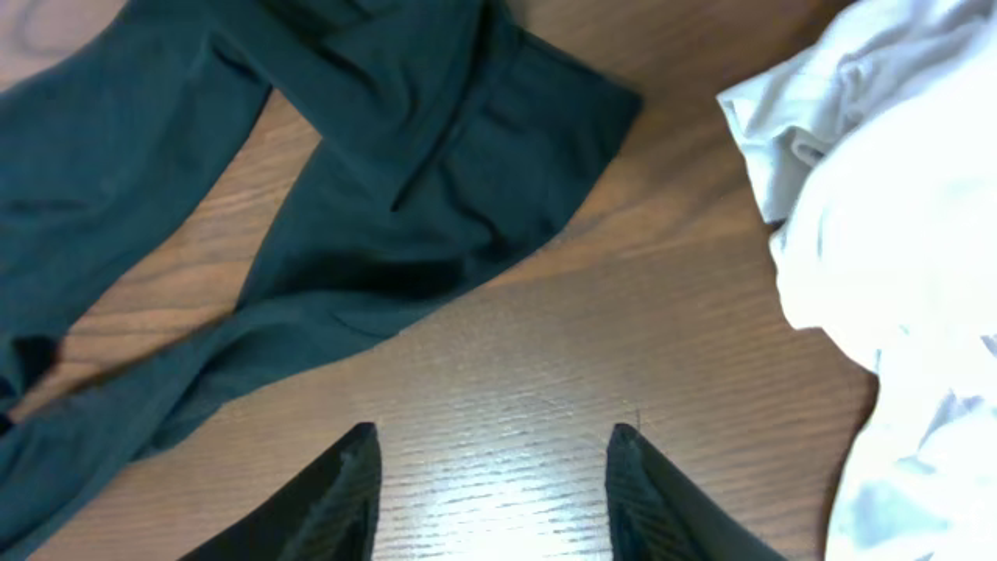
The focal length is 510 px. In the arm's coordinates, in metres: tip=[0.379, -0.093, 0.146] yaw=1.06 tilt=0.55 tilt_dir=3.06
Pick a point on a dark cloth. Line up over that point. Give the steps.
Dark cloth: pixel (472, 125)
Spot straight below the gripper: (574, 373)
Offset right in the picture ≈ -0.053 m
Offset up in the picture ≈ 0.126 m
Picture right, in the arm's axes = (cos(yaw), sin(yaw)) = (cos(1.06), sin(1.06)) = (0.489, 0.872)
Picture up, in the arm's axes = (-sin(yaw), cos(yaw)) = (-0.872, 0.489)
Move = offset right × picture right + offset up × picture up = -0.053 × (0.489, 0.872) + 0.126 × (-0.872, 0.489) = (-0.136, 0.015) m
New position = tip + move = (0.379, -0.093) + (-0.136, 0.015) = (0.243, -0.078) m
Length of the move = √((-0.136)² + 0.015²) = 0.137 m
Lined up before moving (within 0.02 m)? 0.137 ≥ 0.02, so no
